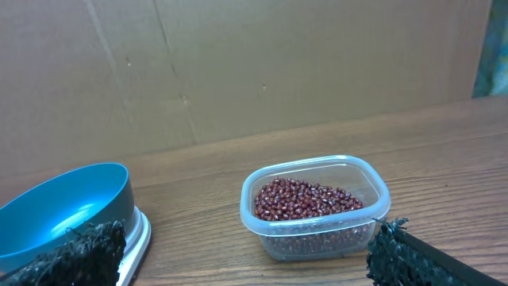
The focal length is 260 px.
Question: Please say if the blue bowl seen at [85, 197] is on the left or right of the tool.
Answer: left

Question: What's the camera depth reading for the blue bowl in inches? Round it.
Answer: 15

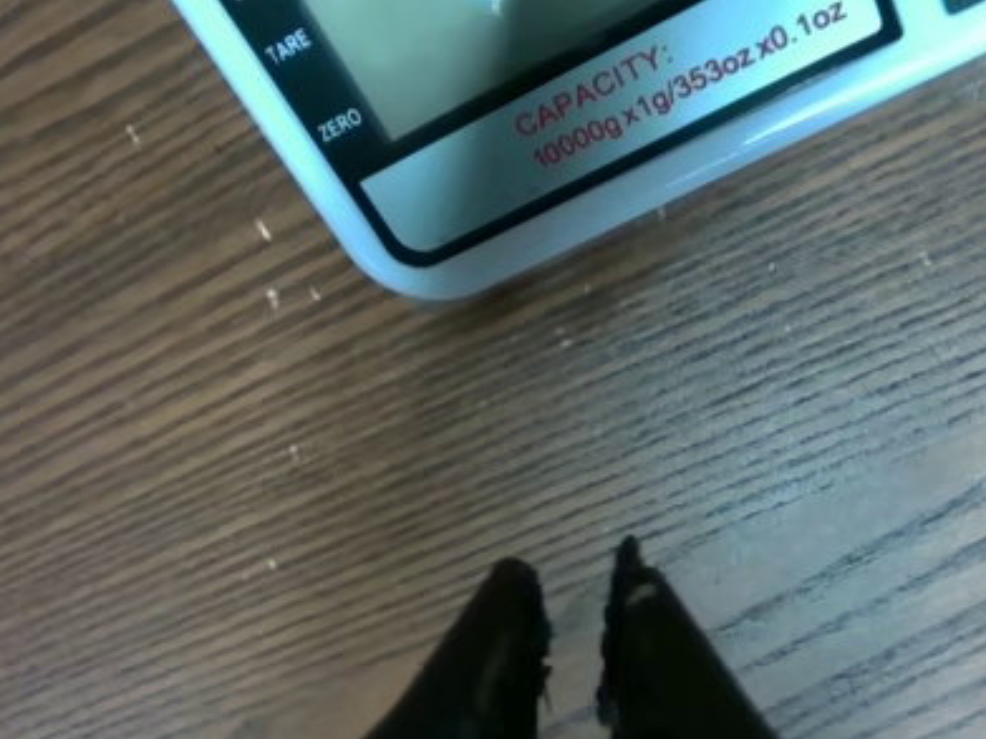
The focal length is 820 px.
Question: What's the camera depth reading for the scale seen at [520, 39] in inches? Round it.
Answer: 4

